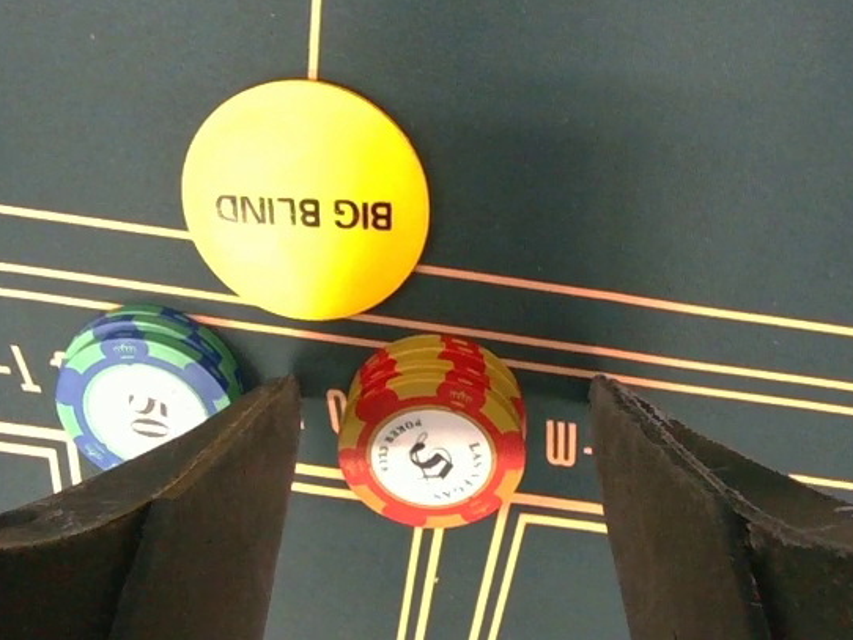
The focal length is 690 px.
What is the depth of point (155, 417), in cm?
14.8
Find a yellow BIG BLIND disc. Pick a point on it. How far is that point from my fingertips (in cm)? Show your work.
Where the fingertips would meet: at (439, 431), depth ≈ 14.8 cm
Yellow BIG BLIND disc: at (304, 181), depth ≈ 12.9 cm
Forward = object depth - fingertip depth = 12.9 - 14.8 = -1.9 cm
Right of the fingertips ≈ -2.5 cm
Down from the fingertips ≈ -5.0 cm
Total distance = √(forward² + right² + down²) = √((-1.9)² + (-2.5)² + (-5.0)²) = 5.9 cm
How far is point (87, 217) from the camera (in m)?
0.138
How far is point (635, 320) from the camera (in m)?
0.144
